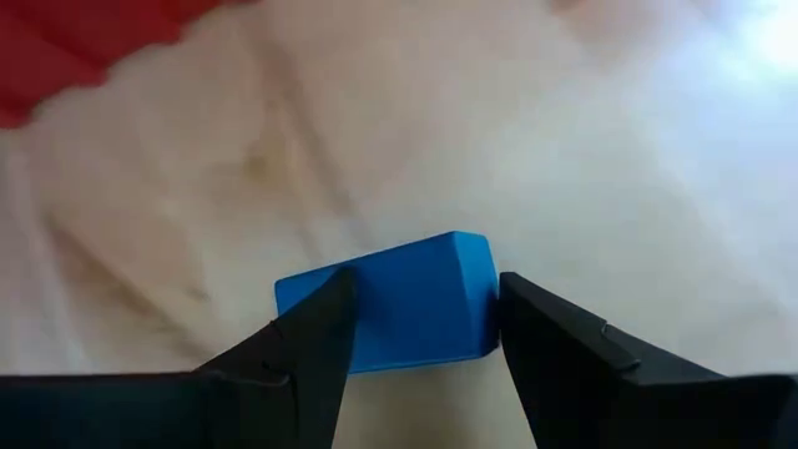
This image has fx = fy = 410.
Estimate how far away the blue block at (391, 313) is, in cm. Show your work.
True size ≈ 2.7 cm
Edge pixels: (377, 253), (404, 367)
Size in the image = √((404 - 377)² + (367 - 253)²) = 117 px
Distance = focal length · true size / size in the image = 410 · 2.7 / 117 = 9.5 cm
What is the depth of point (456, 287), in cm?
9.1
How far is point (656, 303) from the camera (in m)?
0.101
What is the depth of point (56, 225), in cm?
12.3
